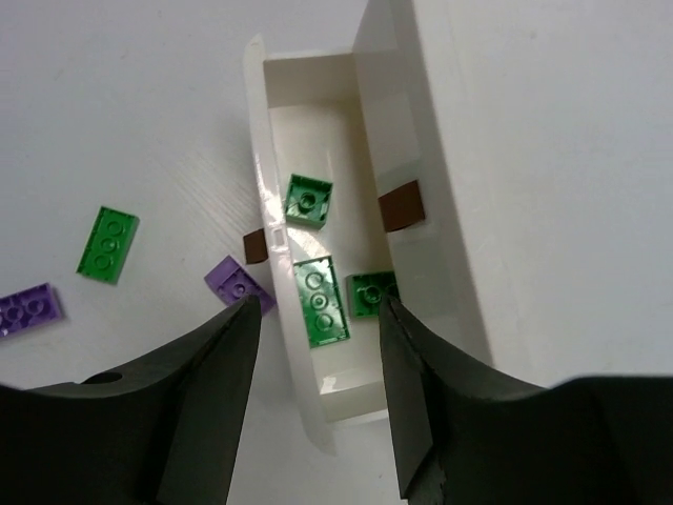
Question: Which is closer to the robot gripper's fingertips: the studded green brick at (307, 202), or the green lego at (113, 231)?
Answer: The studded green brick

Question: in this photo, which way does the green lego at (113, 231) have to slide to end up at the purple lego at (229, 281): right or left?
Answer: Right

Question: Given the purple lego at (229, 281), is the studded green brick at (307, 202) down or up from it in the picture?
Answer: Up

